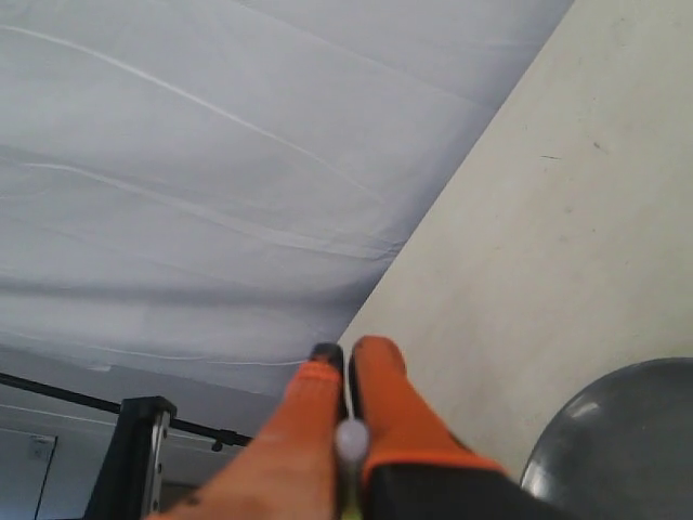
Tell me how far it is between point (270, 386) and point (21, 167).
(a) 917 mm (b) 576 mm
(b) 576 mm
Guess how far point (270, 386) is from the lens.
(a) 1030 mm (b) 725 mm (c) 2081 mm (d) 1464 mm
(a) 1030 mm
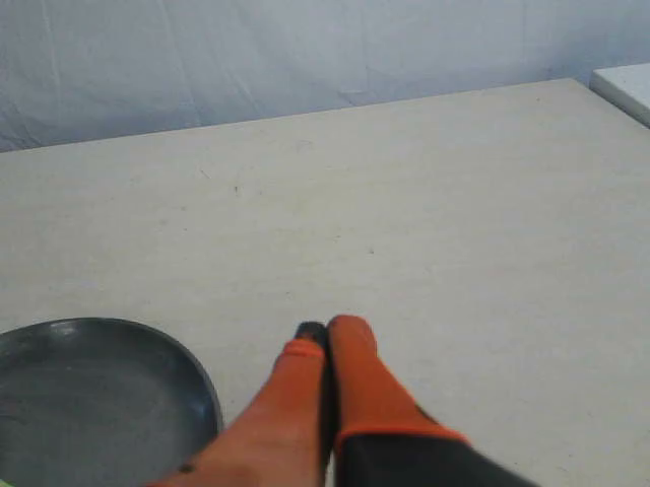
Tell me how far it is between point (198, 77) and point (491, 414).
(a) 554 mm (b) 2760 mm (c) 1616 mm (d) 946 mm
(a) 554 mm
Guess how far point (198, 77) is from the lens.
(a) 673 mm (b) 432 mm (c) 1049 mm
(a) 673 mm
